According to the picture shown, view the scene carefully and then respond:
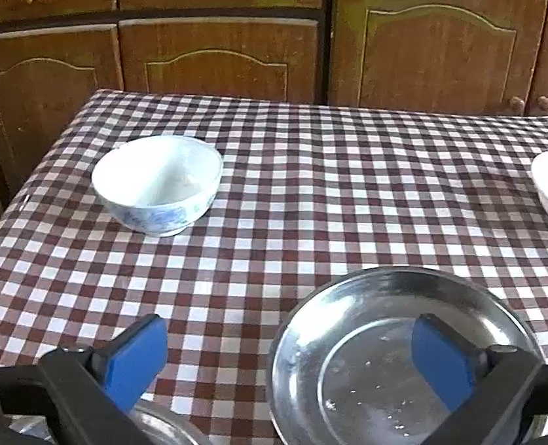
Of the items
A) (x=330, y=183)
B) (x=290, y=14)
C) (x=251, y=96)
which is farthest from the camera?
(x=251, y=96)

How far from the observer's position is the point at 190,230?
491 millimetres

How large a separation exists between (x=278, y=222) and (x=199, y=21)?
0.48m

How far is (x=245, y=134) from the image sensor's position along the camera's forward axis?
64.1cm

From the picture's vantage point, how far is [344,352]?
0.38 meters

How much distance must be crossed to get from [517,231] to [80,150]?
547mm

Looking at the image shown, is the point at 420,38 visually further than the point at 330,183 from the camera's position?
Yes

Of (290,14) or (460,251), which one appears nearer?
(460,251)

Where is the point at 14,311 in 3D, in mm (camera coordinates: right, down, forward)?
(-235, 82, 390)

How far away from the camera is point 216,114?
2.293 feet

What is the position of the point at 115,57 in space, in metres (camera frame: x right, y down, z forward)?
(-0.301, -0.308, 0.847)

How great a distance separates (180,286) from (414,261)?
224 millimetres

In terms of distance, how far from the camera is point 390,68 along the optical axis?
0.80m

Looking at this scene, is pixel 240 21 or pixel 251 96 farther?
pixel 251 96

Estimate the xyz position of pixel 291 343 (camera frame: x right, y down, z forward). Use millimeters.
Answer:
(13, 92, 363)

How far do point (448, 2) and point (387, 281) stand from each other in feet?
1.82

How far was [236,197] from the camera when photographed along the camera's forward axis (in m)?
0.53

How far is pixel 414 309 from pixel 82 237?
334 millimetres

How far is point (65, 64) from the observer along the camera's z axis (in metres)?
0.86

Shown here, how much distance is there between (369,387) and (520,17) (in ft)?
2.27

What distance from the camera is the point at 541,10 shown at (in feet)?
2.26

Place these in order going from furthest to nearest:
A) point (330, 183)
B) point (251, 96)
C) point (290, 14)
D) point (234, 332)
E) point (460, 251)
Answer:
point (251, 96) > point (290, 14) > point (330, 183) > point (460, 251) > point (234, 332)

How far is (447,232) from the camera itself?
1.618 feet
